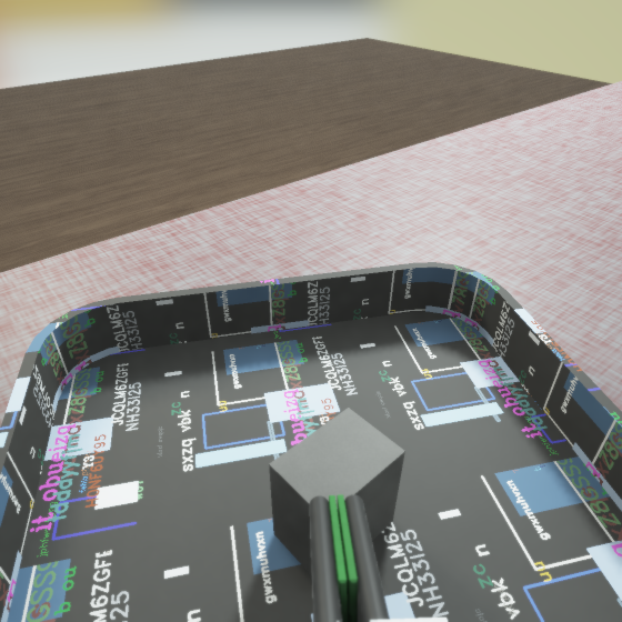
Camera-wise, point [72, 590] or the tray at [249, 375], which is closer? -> Point [72, 590].
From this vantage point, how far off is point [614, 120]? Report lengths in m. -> 0.674 m.
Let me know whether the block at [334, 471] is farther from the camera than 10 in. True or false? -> False.
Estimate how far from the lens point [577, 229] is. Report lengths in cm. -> 42.5 cm.
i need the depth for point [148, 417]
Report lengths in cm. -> 25.4 cm.
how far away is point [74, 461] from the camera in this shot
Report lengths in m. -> 0.233 m.
